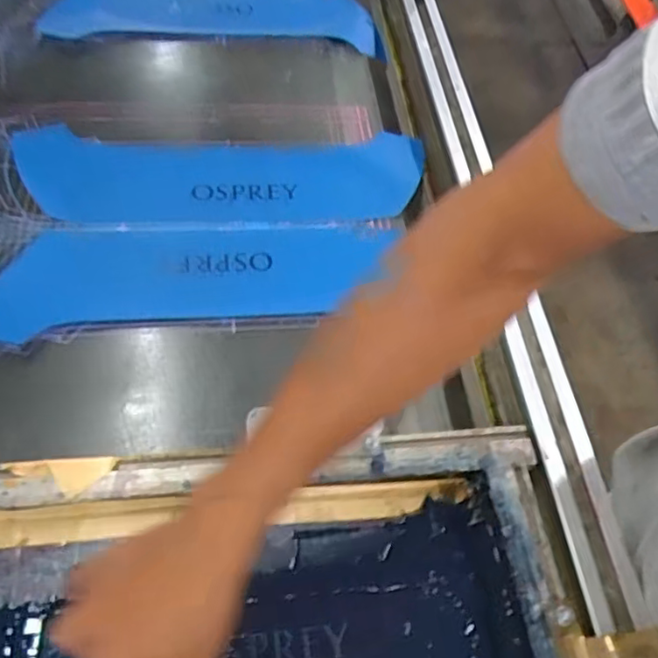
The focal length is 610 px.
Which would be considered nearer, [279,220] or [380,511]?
[380,511]

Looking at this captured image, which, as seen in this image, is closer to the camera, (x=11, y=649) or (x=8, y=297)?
(x=11, y=649)

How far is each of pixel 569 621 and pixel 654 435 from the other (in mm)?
203

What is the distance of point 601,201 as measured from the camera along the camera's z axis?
281 millimetres

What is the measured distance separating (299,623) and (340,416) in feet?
0.79

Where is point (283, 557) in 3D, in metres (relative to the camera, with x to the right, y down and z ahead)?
(-0.038, 0.193, 0.516)

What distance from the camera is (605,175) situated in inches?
10.74

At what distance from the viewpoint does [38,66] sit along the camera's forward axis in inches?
31.13

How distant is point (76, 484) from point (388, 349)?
1.042 feet

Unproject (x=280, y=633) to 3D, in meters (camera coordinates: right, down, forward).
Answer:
(-0.039, 0.243, 0.487)

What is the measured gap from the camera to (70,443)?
56.2 centimetres

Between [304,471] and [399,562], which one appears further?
[399,562]

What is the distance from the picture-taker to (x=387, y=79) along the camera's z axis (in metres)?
0.93

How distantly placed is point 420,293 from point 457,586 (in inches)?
12.17

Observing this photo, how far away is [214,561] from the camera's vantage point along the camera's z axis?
13.78 inches

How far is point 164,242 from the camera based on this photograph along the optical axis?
0.67 m

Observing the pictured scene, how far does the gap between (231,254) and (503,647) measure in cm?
45.8

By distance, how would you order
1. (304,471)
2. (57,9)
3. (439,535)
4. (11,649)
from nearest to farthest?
1. (304,471)
2. (11,649)
3. (439,535)
4. (57,9)

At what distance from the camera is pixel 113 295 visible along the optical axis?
621 mm

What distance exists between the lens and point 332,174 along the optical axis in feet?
2.42

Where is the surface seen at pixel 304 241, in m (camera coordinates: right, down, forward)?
(-0.028, -0.099, 0.699)

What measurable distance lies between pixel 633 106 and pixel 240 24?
772mm

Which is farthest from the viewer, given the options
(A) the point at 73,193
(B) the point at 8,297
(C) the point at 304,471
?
(A) the point at 73,193
